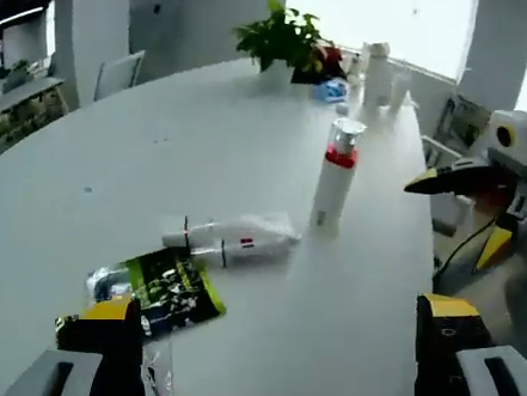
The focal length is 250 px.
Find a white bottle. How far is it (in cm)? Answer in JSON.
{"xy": [339, 158], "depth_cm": 29.1}
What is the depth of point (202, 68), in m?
1.25
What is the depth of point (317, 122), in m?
0.71
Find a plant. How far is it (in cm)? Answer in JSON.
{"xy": [287, 36], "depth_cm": 83.4}
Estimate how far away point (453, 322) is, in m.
0.07
